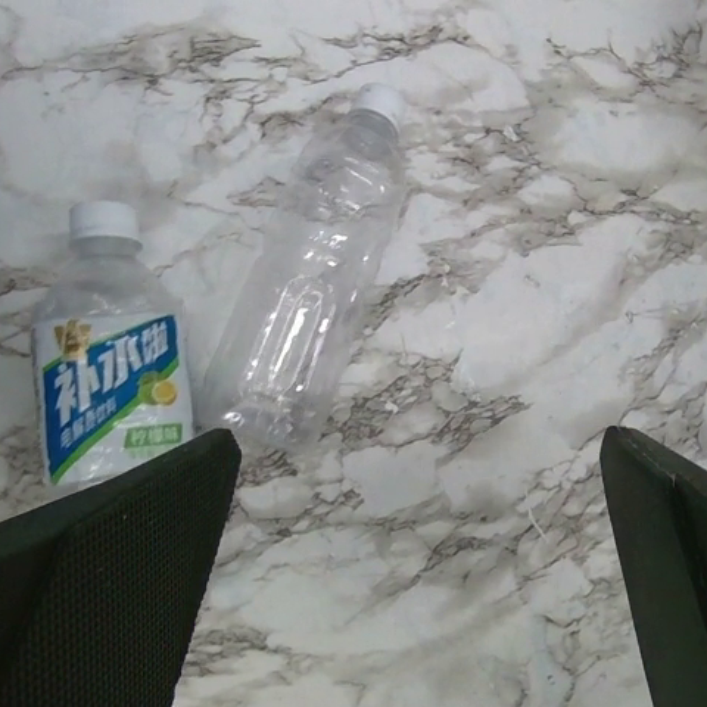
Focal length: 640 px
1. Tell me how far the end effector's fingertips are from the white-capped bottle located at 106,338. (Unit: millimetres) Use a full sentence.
The Euclidean distance from the gripper fingertips to the white-capped bottle located at 106,338 is 193 millimetres.
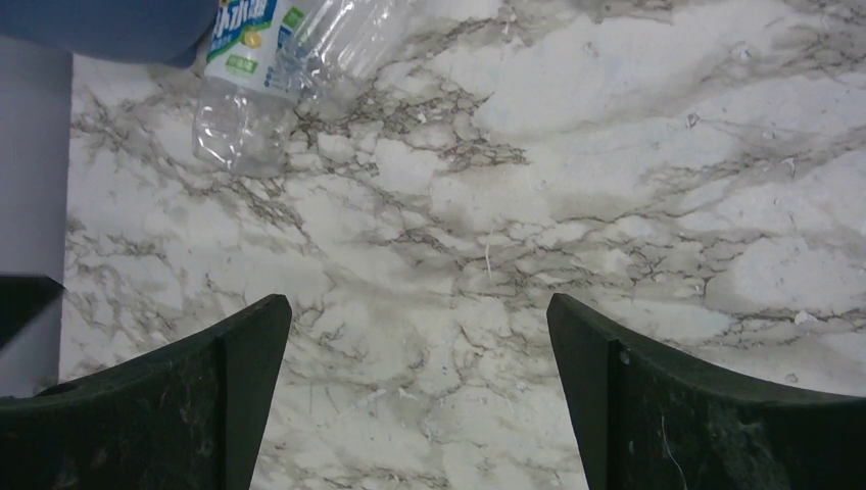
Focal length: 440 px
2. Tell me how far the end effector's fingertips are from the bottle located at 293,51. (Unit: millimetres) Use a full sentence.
The Euclidean distance from the gripper fingertips to the bottle located at 293,51 is 285 millimetres.
